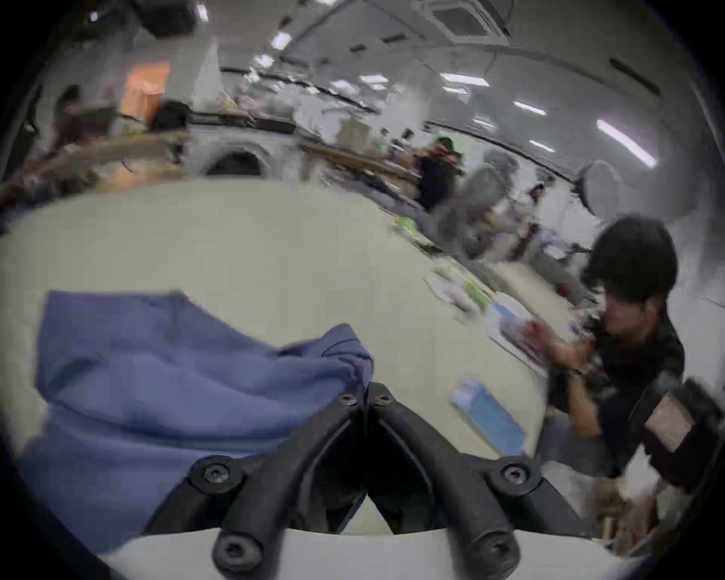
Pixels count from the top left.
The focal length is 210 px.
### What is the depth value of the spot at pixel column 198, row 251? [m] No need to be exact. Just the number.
0.22

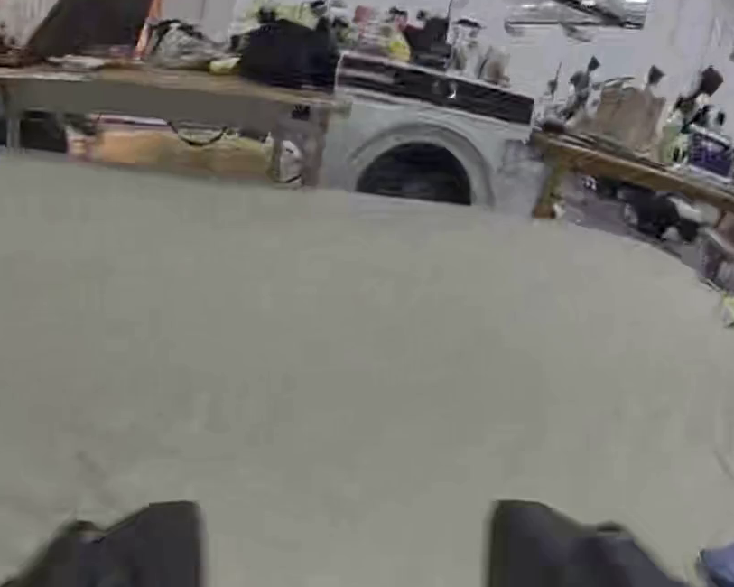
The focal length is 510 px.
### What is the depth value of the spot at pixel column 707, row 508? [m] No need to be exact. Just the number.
0.38

